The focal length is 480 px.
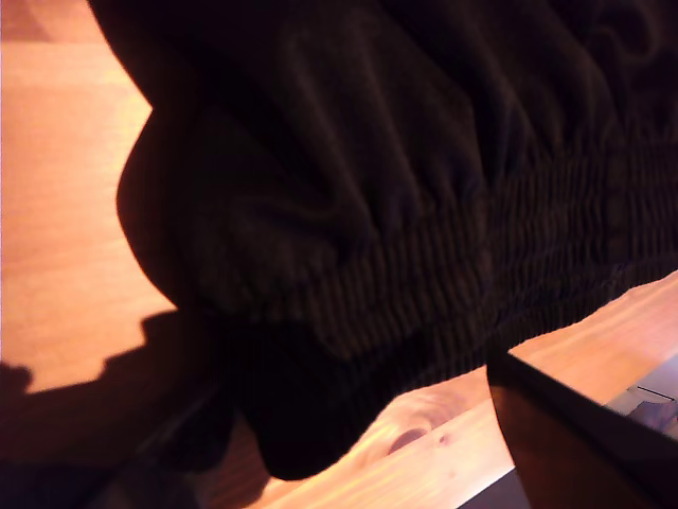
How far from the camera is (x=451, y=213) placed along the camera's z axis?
0.133m

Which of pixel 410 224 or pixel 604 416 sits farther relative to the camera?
pixel 410 224

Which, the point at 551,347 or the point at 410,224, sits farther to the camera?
the point at 551,347

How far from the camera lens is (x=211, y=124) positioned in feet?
0.363

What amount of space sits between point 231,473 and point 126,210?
0.274 feet

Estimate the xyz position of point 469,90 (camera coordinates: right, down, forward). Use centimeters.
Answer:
(3.3, -4.9, 13.5)

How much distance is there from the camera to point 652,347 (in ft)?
0.946

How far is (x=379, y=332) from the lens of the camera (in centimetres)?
12.6

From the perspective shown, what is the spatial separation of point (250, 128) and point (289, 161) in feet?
0.038

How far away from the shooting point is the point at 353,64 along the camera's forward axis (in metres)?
0.113

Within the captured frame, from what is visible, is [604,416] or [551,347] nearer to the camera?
[604,416]

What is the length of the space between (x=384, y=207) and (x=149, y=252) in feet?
0.193

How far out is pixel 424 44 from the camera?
5.03 inches

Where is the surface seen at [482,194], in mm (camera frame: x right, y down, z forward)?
(38, -20, 140)

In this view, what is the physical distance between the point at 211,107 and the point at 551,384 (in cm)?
9.9

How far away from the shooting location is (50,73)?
0.324ft

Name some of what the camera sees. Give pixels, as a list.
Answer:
- ribbed waistband [509,266]

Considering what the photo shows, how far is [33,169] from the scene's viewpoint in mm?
101
